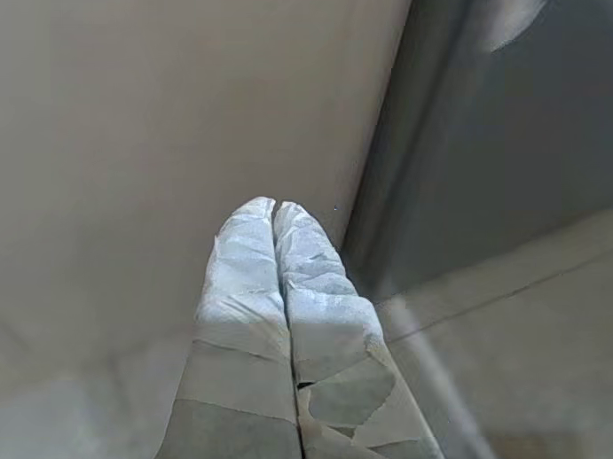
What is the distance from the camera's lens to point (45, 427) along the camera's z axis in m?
0.929

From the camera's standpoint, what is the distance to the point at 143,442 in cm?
94.4

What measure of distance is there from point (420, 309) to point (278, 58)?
70.3 cm

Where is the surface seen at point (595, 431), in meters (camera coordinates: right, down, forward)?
(0.482, 0.344, 1.045)

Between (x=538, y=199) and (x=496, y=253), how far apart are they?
188 mm

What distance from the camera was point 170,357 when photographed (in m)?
1.015

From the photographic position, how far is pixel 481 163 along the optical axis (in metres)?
0.781

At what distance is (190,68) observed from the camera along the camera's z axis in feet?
1.719

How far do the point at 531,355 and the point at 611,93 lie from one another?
0.512m

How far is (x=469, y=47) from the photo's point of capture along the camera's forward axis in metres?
0.602

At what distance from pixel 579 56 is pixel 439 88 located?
146mm

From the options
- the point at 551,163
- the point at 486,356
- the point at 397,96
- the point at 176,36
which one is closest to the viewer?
the point at 176,36

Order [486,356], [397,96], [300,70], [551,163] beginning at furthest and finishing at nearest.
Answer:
[486,356] → [551,163] → [397,96] → [300,70]

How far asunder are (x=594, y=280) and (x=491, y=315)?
0.724 feet

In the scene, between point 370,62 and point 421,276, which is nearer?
point 370,62

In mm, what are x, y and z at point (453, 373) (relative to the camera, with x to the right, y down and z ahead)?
(260, 261, 1084)

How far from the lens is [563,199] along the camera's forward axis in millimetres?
1081

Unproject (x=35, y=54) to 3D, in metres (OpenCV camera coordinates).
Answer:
(-0.211, -0.137, 0.431)

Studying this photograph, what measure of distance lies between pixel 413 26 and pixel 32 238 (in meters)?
0.481

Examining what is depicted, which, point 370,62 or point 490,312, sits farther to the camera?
point 490,312

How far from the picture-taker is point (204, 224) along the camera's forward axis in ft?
2.461

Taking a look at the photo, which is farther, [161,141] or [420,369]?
[420,369]

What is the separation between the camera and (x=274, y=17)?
1.729 ft
